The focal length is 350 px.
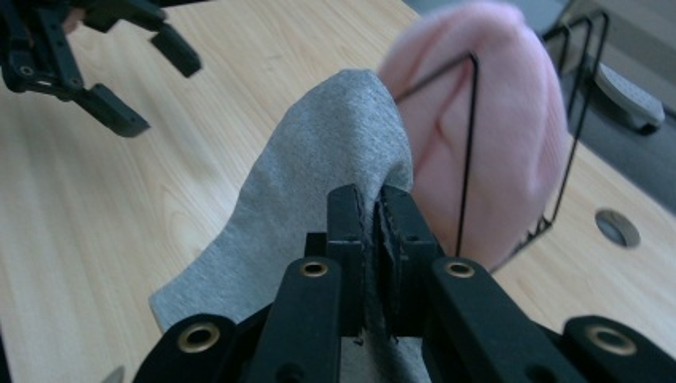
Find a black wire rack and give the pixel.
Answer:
(474,144)

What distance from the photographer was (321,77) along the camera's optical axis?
436 mm

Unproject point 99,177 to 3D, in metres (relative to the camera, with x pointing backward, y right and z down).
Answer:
(-0.305, -0.211, -0.012)

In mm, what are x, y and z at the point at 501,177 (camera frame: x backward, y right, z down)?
(-204, 97, -8)

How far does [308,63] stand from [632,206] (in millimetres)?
426

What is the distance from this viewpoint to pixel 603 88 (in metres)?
1.55

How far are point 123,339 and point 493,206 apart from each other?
0.864 ft

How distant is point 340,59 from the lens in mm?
464

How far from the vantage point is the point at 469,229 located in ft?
0.80

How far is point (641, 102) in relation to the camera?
4.788ft

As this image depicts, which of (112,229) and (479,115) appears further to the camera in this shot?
(112,229)

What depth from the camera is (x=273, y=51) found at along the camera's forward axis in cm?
45.1

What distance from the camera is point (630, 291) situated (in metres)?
0.33

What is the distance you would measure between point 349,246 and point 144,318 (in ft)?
0.78

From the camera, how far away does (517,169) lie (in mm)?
195

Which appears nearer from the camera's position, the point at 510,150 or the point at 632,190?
the point at 510,150

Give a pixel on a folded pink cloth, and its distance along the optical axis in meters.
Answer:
(496, 120), 0.194 meters

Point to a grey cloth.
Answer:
(310, 182)

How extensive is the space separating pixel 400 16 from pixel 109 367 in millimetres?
578

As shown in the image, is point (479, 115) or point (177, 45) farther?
point (177, 45)
